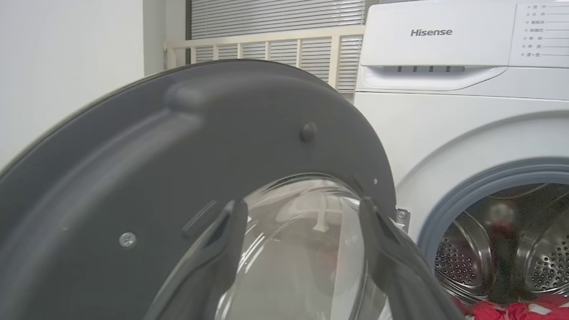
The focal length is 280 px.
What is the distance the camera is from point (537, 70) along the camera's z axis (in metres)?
0.322

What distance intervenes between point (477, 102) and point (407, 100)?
0.293ft

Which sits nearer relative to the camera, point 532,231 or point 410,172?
point 410,172

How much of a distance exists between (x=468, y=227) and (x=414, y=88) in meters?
0.496

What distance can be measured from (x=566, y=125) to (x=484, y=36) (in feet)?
0.494

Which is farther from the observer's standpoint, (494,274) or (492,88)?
(494,274)

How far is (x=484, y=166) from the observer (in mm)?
371

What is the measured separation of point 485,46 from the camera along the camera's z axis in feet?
1.141

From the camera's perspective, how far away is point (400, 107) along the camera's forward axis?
40.6 cm

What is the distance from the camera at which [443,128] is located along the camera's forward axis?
38.0 cm

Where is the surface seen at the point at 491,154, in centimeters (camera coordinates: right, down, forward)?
(28.3, -0.8, 36.5)

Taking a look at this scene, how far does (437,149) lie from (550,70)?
0.512ft

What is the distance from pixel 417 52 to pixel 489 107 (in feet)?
0.395

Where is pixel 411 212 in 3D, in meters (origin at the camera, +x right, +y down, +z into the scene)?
(0.200, 0.082, 0.425)

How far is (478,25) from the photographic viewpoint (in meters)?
0.350

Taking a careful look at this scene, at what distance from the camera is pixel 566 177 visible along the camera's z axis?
0.322 m

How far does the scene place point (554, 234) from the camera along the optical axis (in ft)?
1.927

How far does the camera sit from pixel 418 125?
39.6 cm

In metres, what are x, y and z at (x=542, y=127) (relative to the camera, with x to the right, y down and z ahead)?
(0.328, -0.043, 0.333)

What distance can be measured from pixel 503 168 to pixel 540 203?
1.275 ft

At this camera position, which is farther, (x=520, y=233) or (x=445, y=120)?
(x=520, y=233)
